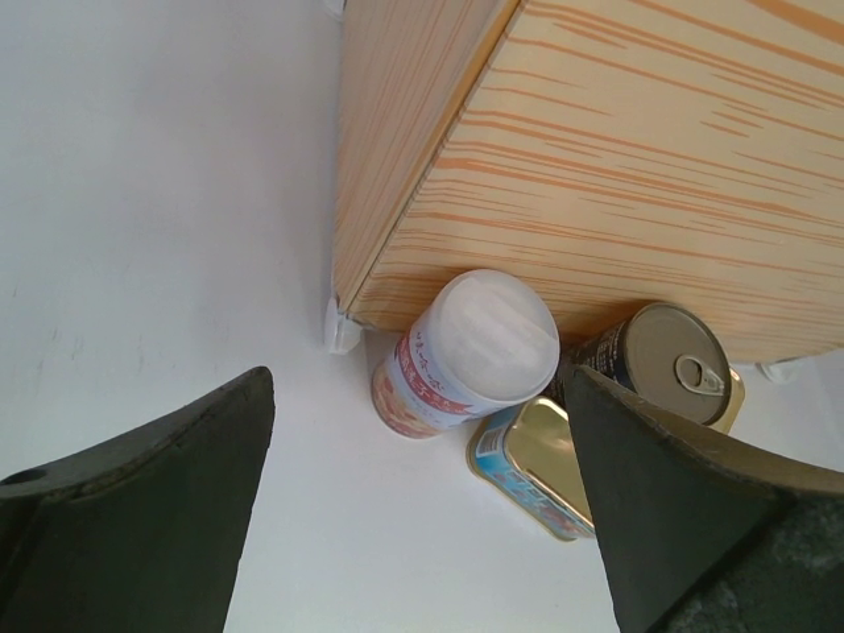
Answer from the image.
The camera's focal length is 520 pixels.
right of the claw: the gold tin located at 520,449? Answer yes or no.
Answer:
yes
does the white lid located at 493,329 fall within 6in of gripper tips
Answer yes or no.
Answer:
yes
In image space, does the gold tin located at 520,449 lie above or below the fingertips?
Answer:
below
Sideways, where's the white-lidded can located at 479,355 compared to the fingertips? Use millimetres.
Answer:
right by 27mm
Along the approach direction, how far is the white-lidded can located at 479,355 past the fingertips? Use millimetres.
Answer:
54mm
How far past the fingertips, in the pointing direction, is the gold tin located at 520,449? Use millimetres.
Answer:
53mm
